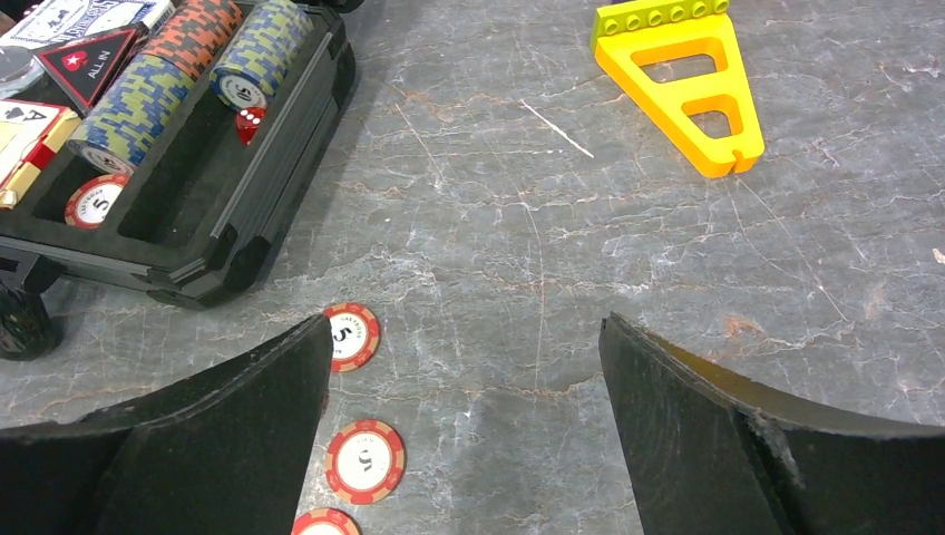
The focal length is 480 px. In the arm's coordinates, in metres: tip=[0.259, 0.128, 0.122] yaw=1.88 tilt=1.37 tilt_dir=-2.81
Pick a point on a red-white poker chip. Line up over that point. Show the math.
Red-white poker chip: pixel (366, 461)
Where the gripper would land: (484, 402)
Gap right in the image ≈ -0.058 m
Gap up in the image ≈ -0.029 m
Image right, in the arm's axes = (cos(yaw), sin(yaw)) = (cos(1.88), sin(1.88)) = (-0.304, 0.953)
Image up, in the arm's axes = (-sin(yaw), cos(yaw)) = (-0.953, -0.304)
Move = gap right · image right + gap up · image up = -0.058 · (-0.304, 0.953) + (-0.029) · (-0.953, -0.304) = (0.045, -0.046) m
Goal = tip + move = (0.259, 0.128) + (0.045, -0.046) = (0.304, 0.082) m
Distance to move = √(0.045² + (-0.046)²) = 0.064 m
Lined up before the move (within 0.02 m)? 0.064 ≥ 0.02, so no
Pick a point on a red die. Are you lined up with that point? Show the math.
Red die: pixel (251, 116)
Where the gripper would land: (484, 402)
Gap right in the image ≈ -0.132 m
Gap up in the image ≈ 0.156 m
Image right, in the arm's axes = (cos(yaw), sin(yaw)) = (cos(1.88), sin(1.88)) = (-0.304, 0.953)
Image up, in the arm's axes = (-sin(yaw), cos(yaw)) = (-0.953, -0.304)
Move = gap right · image right + gap up · image up = -0.132 · (-0.304, 0.953) + 0.156 · (-0.953, -0.304) = (-0.109, -0.173) m
Goal = tip + move = (0.259, 0.128) + (-0.109, -0.173) = (0.150, -0.045) m
Distance to move = √((-0.109)² + (-0.173)²) = 0.204 m
Lined up (within 0.02 m)? 0.204 ≥ 0.02, so no
